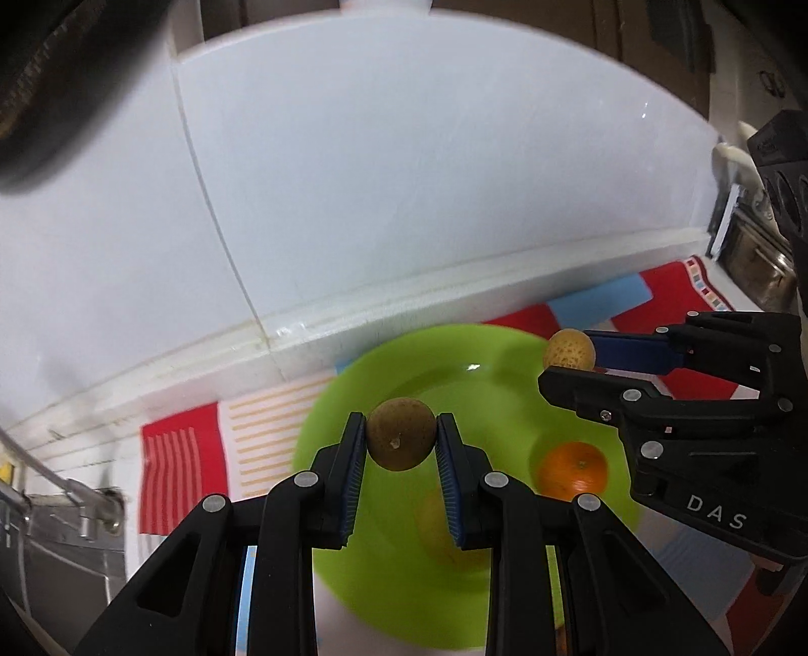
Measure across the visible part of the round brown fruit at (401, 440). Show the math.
Physical size ≈ 2.8 cm
Endpoints: (401, 397), (401, 471)
Size in pixels = 471 − 397 = 74 px
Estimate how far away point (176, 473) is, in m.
0.176
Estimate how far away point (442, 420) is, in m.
0.110
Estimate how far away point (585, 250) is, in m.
0.260
